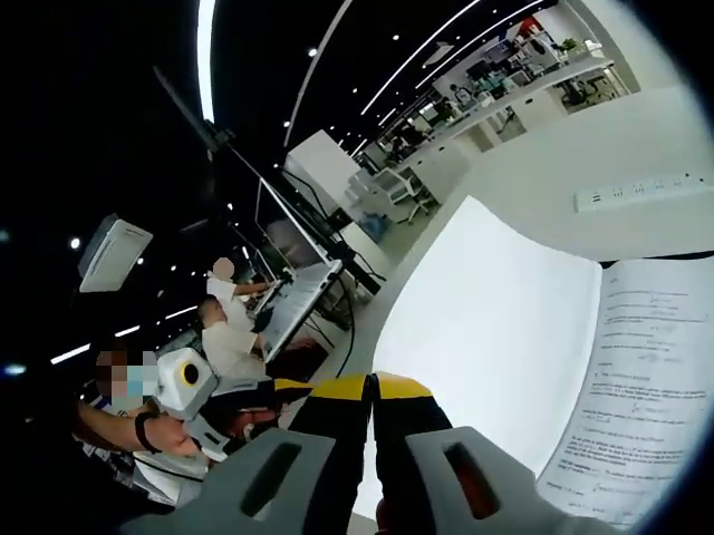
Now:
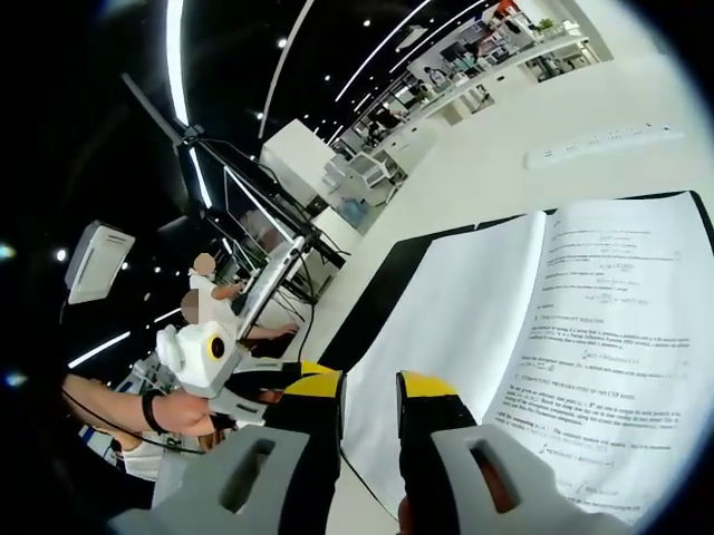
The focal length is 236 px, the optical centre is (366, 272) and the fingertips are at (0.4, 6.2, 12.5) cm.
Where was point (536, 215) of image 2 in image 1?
[593, 268]
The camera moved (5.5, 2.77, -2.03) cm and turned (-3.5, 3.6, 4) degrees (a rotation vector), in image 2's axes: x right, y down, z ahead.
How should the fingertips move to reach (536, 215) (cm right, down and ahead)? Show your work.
Same point in image 1: (593, 268)
Lens distortion: too large to triangulate
Depth ≈ 19.3 cm
Right of the camera ≈ 17.6 cm
Down from the camera ≈ -5.9 cm
From the fingertips = (right, down, depth) − fingertips = (17.6, -5.9, 19.3) − (0.4, 6.2, 12.5) = (17.2, -12.1, 6.8) cm
Between the fingers? no
